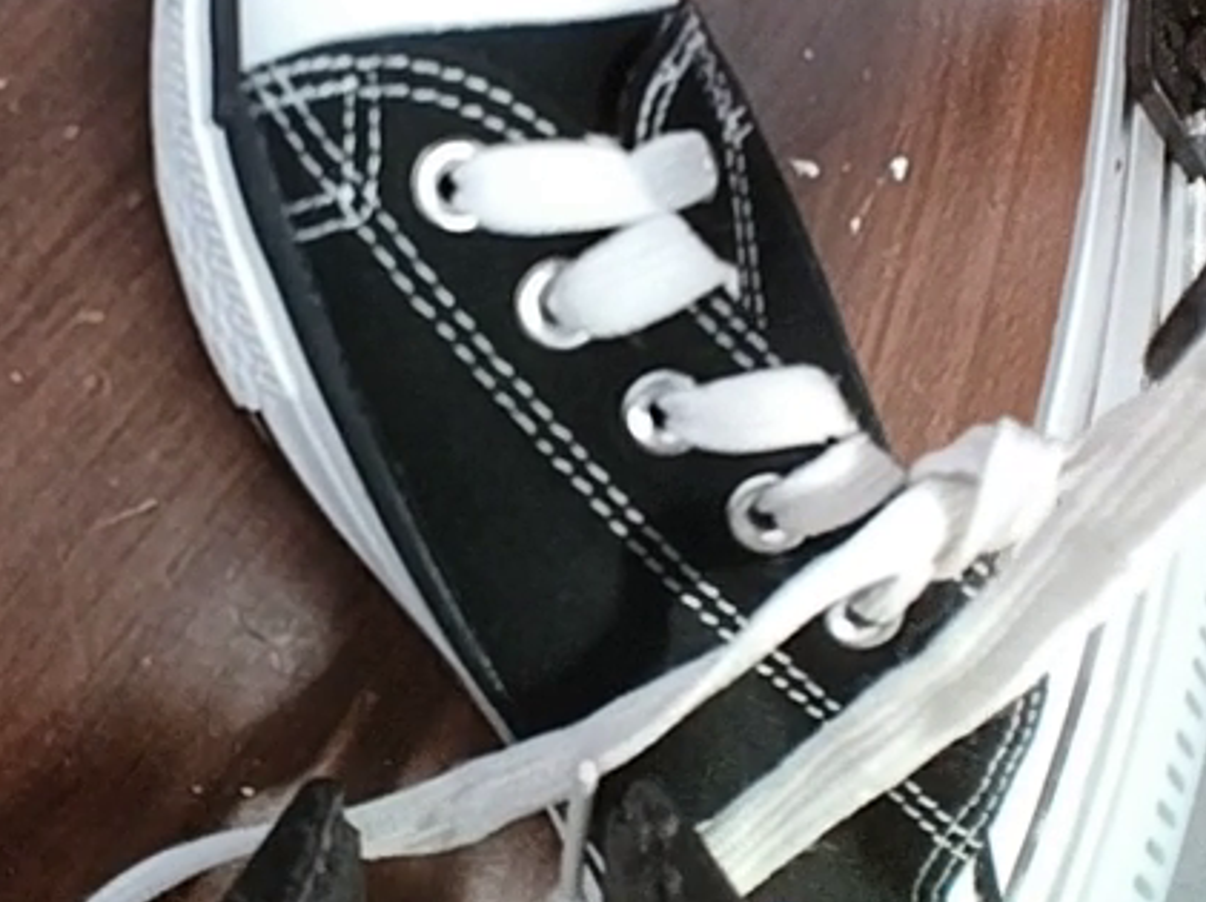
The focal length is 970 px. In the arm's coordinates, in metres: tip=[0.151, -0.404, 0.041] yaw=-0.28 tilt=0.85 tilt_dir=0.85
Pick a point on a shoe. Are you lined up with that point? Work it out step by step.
Shoe: pixel (502, 279)
Where the gripper would land, going straight down: (469, 818)
Offset right in the picture ≈ -0.002 m
Offset up in the picture ≈ 0.058 m
Picture right, in the arm's axes = (cos(yaw), sin(yaw)) = (cos(-0.28), sin(-0.28)) = (0.961, -0.276)
Picture up, in the arm's axes = (-sin(yaw), cos(yaw)) = (0.276, 0.961)
Move = offset right · picture right + offset up · picture up = -0.002 · (0.961, -0.276) + 0.058 · (0.276, 0.961) = (0.014, 0.056) m
Target = tip + move = (0.151, -0.404) + (0.014, 0.056) = (0.165, -0.348) m
Distance to move = √(0.014² + 0.056²) = 0.058 m
Lined up (within 0.02 m)? 0.058 ≥ 0.02, so no
